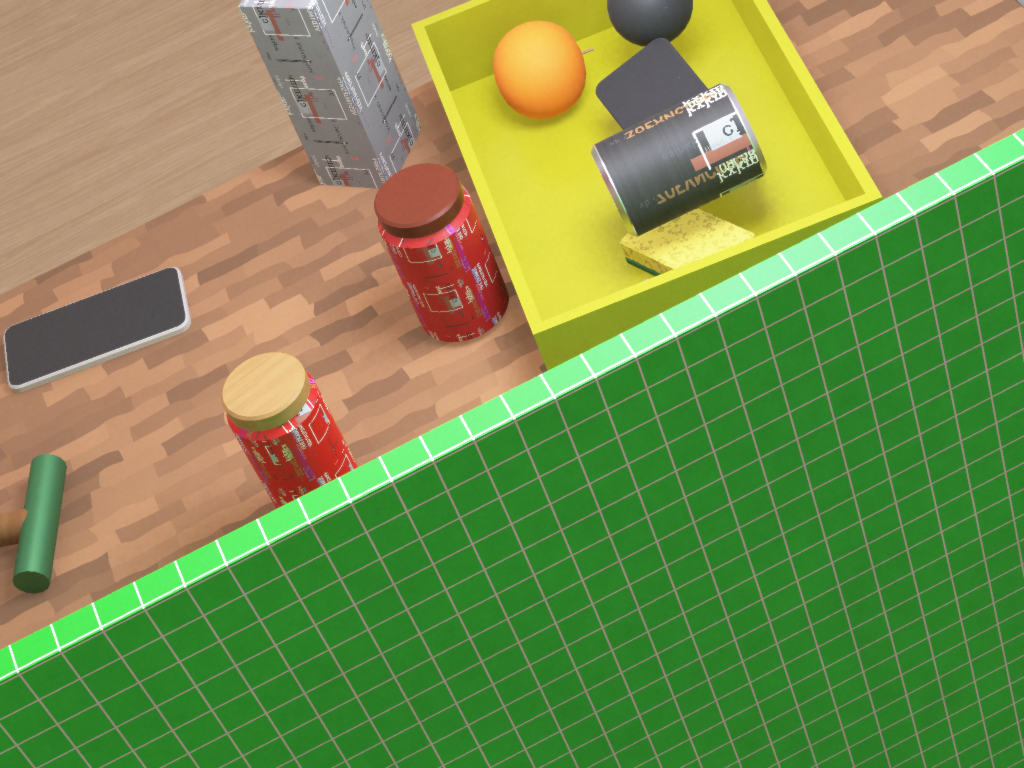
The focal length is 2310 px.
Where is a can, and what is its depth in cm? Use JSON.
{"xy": [679, 159], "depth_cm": 163.4}
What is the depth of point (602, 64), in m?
1.883
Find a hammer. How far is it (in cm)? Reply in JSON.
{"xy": [36, 524], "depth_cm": 168.4}
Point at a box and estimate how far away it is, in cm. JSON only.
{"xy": [337, 86], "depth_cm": 177.8}
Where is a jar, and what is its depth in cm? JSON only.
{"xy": [284, 426], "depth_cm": 154.4}
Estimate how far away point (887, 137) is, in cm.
174.3
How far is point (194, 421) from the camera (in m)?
1.746
